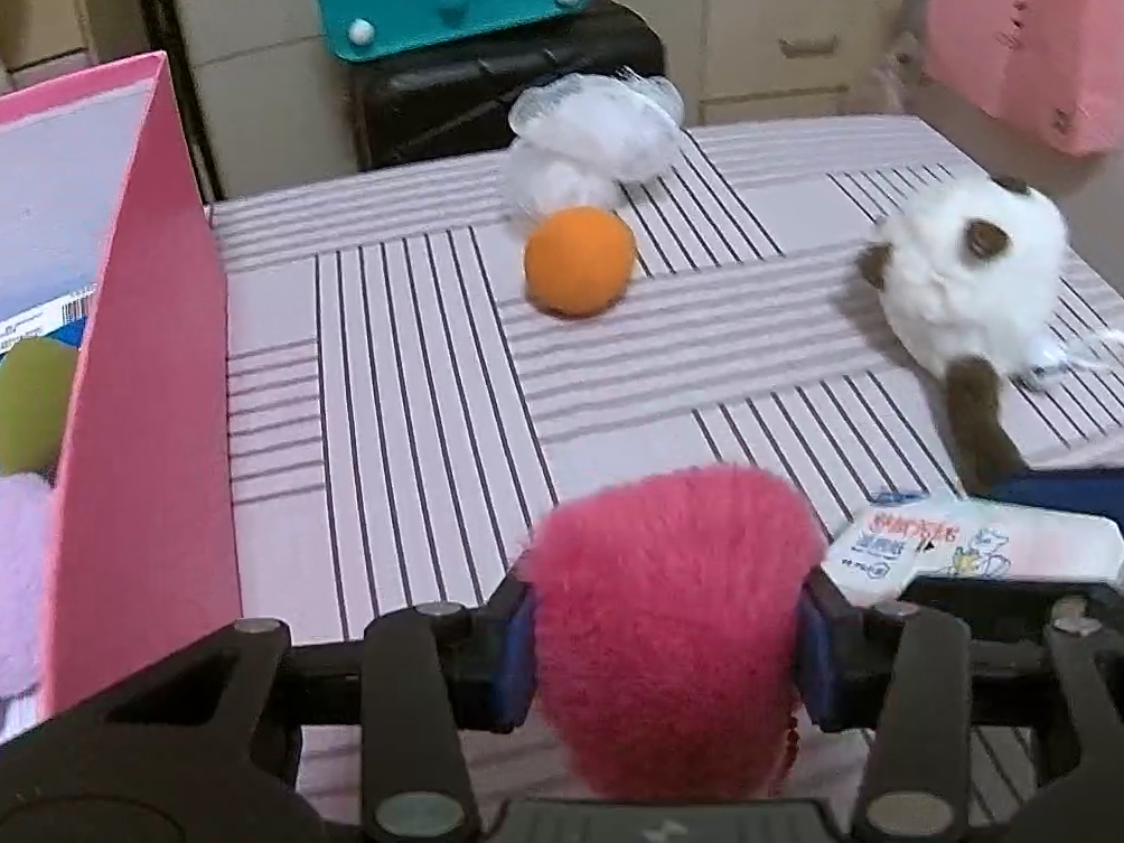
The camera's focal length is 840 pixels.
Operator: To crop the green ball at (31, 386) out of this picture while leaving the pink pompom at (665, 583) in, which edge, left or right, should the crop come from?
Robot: left
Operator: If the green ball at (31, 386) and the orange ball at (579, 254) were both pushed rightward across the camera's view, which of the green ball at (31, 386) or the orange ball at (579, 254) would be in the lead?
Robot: the orange ball
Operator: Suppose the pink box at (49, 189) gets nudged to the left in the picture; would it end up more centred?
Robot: no
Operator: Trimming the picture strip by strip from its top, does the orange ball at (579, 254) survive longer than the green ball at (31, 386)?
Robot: no
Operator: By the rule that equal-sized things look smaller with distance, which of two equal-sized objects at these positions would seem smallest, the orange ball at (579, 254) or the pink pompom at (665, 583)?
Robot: the orange ball
